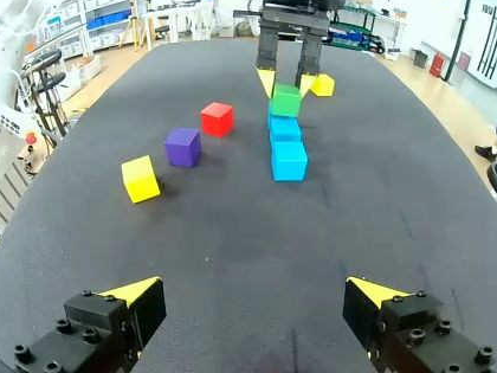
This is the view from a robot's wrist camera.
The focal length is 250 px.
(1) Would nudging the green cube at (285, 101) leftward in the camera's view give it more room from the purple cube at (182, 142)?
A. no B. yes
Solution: A
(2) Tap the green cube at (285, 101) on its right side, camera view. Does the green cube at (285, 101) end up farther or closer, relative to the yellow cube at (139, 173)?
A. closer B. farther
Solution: A
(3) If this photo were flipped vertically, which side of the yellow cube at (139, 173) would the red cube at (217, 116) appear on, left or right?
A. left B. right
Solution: B
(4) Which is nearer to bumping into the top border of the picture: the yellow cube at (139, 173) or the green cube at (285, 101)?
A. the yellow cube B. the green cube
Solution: B
